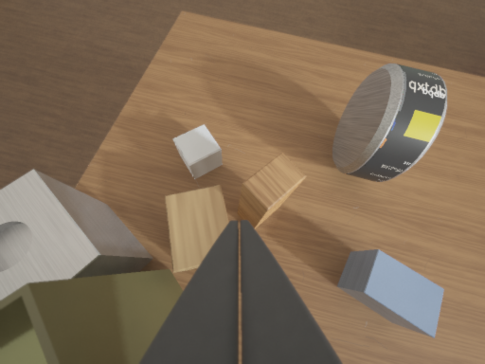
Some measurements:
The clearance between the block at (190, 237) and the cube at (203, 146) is 3 centimetres.
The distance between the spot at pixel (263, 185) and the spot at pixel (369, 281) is 9 centimetres.
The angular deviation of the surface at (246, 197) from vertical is 0 degrees.
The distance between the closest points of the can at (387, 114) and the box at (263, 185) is 5 centimetres.
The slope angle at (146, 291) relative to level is 90 degrees.
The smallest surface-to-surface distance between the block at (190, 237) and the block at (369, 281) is 8 centimetres.
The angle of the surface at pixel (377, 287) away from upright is 90 degrees.
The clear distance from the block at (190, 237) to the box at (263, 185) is 1 centimetre.
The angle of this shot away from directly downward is 22 degrees.
